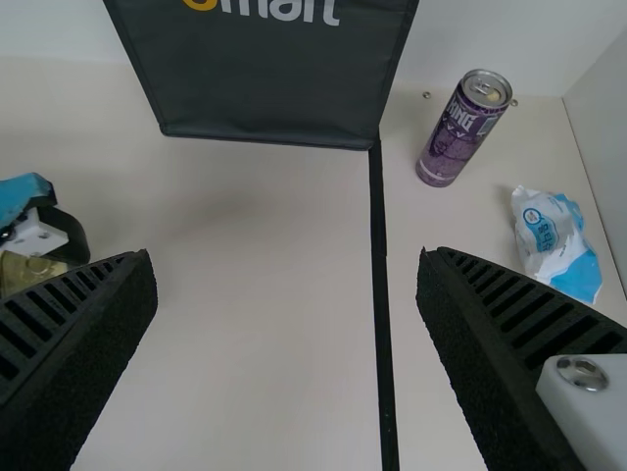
(1) need width of the purple can
(Unit: cm)
Solution: 5.5 cm.
(2) How long is the purple can in reality? (Unit: cm)
Solution: 15.4 cm.
